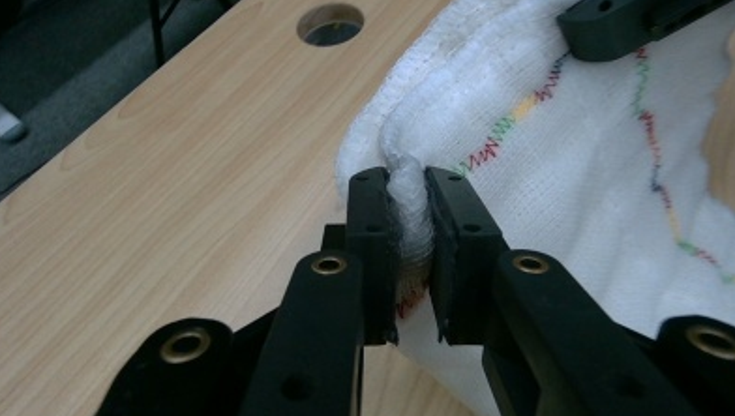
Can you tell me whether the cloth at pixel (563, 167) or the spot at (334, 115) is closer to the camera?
The cloth at pixel (563, 167) is closer.
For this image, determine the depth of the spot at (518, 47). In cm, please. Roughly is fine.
The spot at (518, 47) sits about 11cm away.
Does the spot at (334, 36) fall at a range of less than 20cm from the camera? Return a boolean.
false
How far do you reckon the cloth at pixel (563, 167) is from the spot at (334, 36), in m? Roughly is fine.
My estimate is 0.21m.
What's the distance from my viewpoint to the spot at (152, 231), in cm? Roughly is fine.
I'd estimate 22cm.
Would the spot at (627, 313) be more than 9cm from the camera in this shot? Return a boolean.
true
